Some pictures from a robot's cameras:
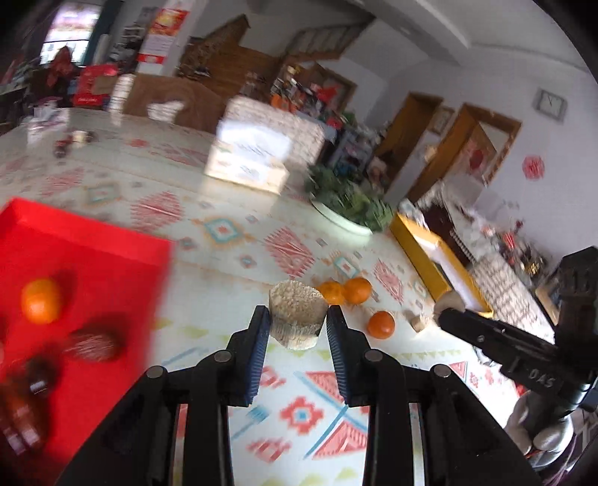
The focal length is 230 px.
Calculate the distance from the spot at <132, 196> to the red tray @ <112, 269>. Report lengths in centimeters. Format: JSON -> {"estimate_cm": 13.5}
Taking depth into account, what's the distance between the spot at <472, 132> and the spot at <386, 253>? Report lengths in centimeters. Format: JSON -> {"estimate_cm": 308.7}
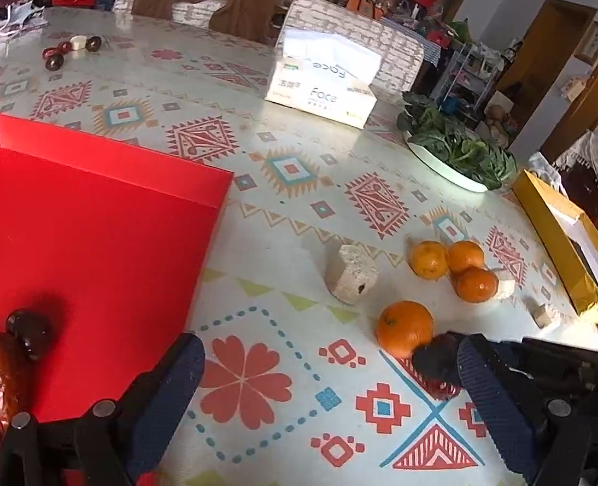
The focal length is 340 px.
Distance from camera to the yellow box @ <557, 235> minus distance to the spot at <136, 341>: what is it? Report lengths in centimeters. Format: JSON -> {"estimate_cm": 23.5}
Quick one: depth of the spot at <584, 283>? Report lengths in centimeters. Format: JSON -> {"estimate_cm": 32.4}
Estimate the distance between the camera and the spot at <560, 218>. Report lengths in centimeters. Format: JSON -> {"estimate_cm": 54.2}
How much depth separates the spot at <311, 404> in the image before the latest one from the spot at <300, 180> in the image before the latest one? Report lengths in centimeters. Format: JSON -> {"estimate_cm": 39.1}
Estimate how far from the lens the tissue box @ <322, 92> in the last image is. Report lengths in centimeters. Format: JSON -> {"estimate_cm": 39.4}
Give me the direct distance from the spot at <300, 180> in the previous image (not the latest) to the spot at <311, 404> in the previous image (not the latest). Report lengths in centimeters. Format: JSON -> {"estimate_cm": 49.4}
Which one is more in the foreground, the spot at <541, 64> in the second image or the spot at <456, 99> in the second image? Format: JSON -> {"estimate": "spot at <541, 64> in the second image"}
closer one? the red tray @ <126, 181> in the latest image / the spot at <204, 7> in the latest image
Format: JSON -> {"estimate": "red tray @ <126, 181> in the latest image"}
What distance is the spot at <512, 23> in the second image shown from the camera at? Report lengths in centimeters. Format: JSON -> {"estimate_cm": 298.6}
